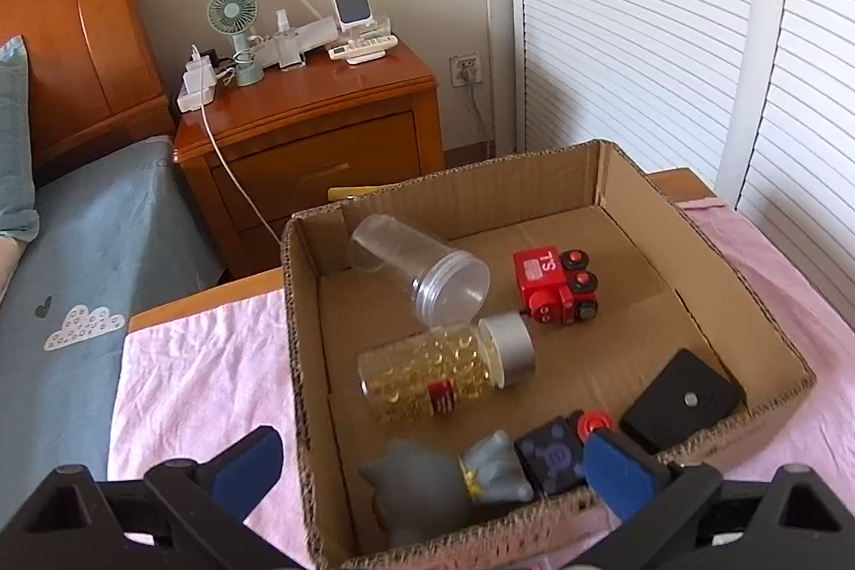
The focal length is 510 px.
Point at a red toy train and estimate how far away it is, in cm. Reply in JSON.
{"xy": [558, 288], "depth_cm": 30.7}
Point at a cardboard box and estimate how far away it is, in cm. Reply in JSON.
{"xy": [670, 294], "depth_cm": 31.7}
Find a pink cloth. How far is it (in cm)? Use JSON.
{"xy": [201, 379], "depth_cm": 33.8}
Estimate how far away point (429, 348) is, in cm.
25.9
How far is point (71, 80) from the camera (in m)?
0.716
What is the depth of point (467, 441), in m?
0.271
